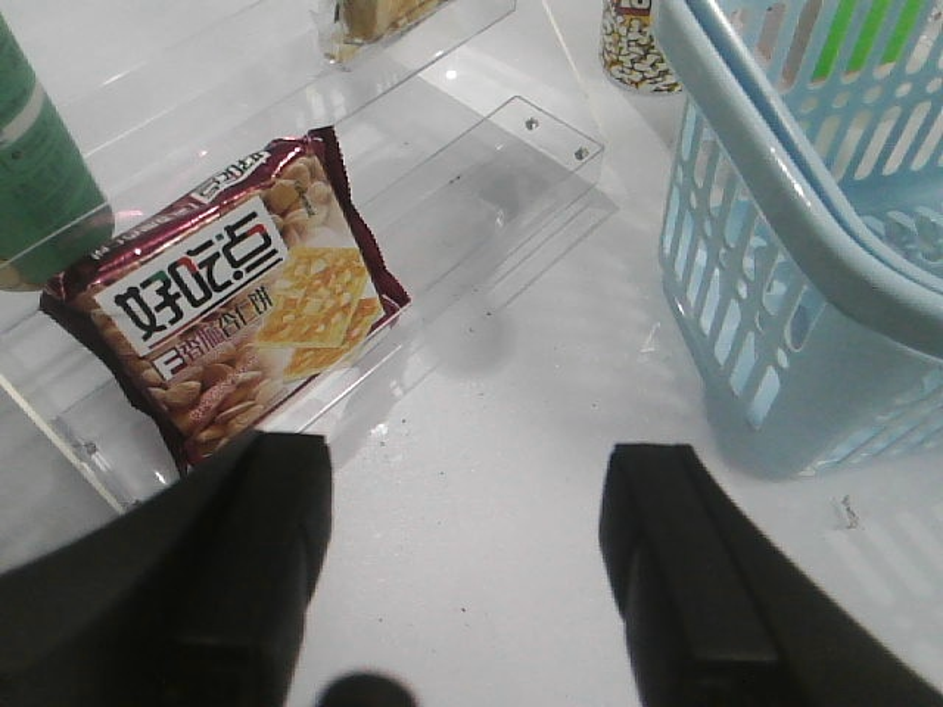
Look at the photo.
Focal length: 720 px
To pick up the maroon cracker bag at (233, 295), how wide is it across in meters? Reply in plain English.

Approximately 0.134 m.

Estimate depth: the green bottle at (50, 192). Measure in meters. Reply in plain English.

0.292 m or so.

